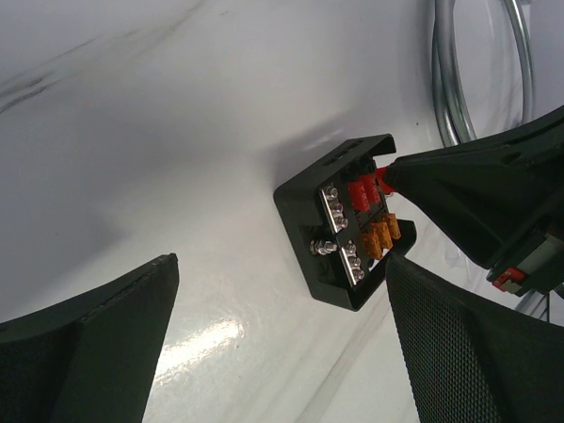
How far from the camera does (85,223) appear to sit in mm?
152

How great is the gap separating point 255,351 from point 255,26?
0.185 metres

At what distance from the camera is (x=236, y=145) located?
0.656 ft

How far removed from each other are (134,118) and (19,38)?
4.8 centimetres

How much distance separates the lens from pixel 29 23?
0.136 meters

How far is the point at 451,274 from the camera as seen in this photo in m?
0.391

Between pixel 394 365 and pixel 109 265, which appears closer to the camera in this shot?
pixel 109 265

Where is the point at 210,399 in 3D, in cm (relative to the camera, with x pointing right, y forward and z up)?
(-3.9, 19.6, -10.1)

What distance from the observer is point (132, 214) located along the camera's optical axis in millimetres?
165

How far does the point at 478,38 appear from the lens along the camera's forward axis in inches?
16.15

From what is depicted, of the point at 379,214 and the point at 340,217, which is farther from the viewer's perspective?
the point at 379,214

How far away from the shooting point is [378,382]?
305mm

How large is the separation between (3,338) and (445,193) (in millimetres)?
196

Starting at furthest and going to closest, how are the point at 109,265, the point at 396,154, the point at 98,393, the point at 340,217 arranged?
the point at 396,154, the point at 340,217, the point at 109,265, the point at 98,393

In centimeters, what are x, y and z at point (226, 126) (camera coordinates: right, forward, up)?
(-2.9, 19.5, 4.5)

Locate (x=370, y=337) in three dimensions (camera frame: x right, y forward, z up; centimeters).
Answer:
(7.1, 29.4, -10.1)

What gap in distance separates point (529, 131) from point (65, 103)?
0.205 meters

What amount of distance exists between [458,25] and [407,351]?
0.372 metres

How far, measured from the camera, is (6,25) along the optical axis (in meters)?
0.132

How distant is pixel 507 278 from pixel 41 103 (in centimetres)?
22.0

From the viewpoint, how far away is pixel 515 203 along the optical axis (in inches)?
6.89

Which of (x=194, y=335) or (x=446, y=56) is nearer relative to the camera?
(x=194, y=335)

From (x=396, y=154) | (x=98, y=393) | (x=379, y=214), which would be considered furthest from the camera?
(x=396, y=154)
